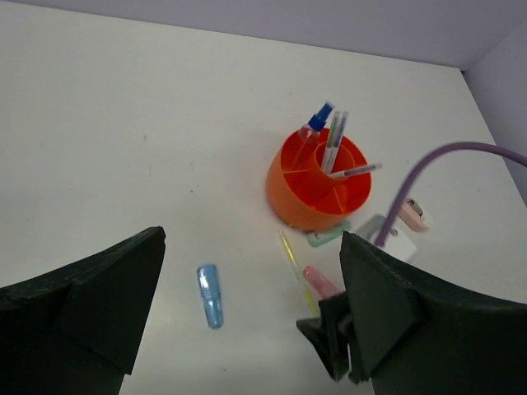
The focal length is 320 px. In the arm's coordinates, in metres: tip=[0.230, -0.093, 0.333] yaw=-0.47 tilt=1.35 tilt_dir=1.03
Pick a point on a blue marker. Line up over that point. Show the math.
Blue marker: pixel (207, 271)
Going straight down, the gripper lands at: (185, 316)
Offset right in the image ~ 0.022 m
Offset up in the image ~ 0.058 m
Image right, in the arm's axes = (cos(yaw), sin(yaw)) = (cos(-0.47), sin(-0.47)) = (0.892, -0.453)
Image up, in the arm's axes = (-sin(yaw), cos(yaw)) = (0.453, 0.892)
Move = offset right * image right + offset up * image up = 0.022 * (0.892, -0.453) + 0.058 * (0.453, 0.892) = (0.046, 0.042) m
Target = tip + move = (0.230, -0.093) + (0.046, 0.042) = (0.276, -0.051) m
Distance to move = sqrt(0.046**2 + 0.042**2) = 0.062 m
Lined up to begin with (within 0.02 m)? 0.062 >= 0.02, so no
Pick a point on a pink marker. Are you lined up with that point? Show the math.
Pink marker: pixel (315, 279)
Going straight down, the gripper lands at: (185, 316)
Offset right in the image ~ 0.186 m
Offset up in the image ~ 0.062 m
Image right, in the arm's axes = (cos(yaw), sin(yaw)) = (cos(-0.47), sin(-0.47)) = (0.892, -0.453)
Image up, in the arm's axes = (-sin(yaw), cos(yaw)) = (0.453, 0.892)
Move = offset right * image right + offset up * image up = 0.186 * (0.892, -0.453) + 0.062 * (0.453, 0.892) = (0.194, -0.029) m
Target = tip + move = (0.230, -0.093) + (0.194, -0.029) = (0.424, -0.122) m
Distance to move = sqrt(0.194**2 + (-0.029)**2) = 0.196 m
Lined up (within 0.02 m)? 0.196 >= 0.02, so no
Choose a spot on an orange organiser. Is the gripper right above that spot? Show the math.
Orange organiser: pixel (299, 202)
Going straight down, the gripper lands at: (185, 316)
Offset right in the image ~ 0.127 m
Offset up in the image ~ 0.144 m
Image right, in the arm's axes = (cos(yaw), sin(yaw)) = (cos(-0.47), sin(-0.47)) = (0.892, -0.453)
Image up, in the arm's axes = (-sin(yaw), cos(yaw)) = (0.453, 0.892)
Move = offset right * image right + offset up * image up = 0.127 * (0.892, -0.453) + 0.144 * (0.453, 0.892) = (0.179, 0.071) m
Target = tip + move = (0.230, -0.093) + (0.179, 0.071) = (0.409, -0.022) m
Distance to move = sqrt(0.179**2 + 0.071**2) = 0.193 m
Lined up (within 0.02 m)? 0.193 >= 0.02, so no
